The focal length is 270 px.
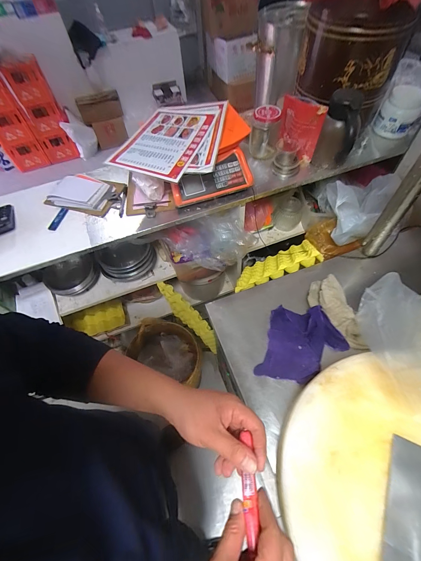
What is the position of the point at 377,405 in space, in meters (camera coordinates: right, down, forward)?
(0.307, 0.230, 0.491)

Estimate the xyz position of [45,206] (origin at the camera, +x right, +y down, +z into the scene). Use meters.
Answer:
(-0.498, -0.224, 0.807)

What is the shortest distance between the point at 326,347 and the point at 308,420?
19.8cm

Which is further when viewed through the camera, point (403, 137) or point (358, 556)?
point (403, 137)

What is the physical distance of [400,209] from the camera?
63.6 cm

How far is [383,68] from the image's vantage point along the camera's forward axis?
2.438 feet

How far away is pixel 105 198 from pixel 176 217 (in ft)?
0.72

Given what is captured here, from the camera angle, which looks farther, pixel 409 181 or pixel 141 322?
pixel 141 322

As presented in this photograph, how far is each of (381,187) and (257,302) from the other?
1.925 ft

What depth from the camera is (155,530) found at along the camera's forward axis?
318 mm

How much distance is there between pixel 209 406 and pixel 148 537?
0.497 ft

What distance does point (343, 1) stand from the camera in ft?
2.25

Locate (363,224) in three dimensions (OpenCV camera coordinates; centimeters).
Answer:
(48.1, -17.5, 83.6)

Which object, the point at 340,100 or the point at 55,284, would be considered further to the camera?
the point at 55,284

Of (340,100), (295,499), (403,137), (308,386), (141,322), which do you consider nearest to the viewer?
(295,499)

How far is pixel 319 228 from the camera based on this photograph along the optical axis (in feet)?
3.27

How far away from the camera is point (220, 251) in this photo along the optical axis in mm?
837

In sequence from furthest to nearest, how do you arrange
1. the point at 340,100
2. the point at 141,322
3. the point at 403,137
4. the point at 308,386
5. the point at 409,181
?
the point at 141,322 → the point at 403,137 → the point at 340,100 → the point at 409,181 → the point at 308,386

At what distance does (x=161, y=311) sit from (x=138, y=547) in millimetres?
947

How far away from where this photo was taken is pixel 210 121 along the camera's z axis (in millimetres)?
767

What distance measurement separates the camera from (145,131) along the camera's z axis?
29.34 inches

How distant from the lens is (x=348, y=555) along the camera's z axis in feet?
1.26

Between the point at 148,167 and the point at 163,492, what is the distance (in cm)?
66.1
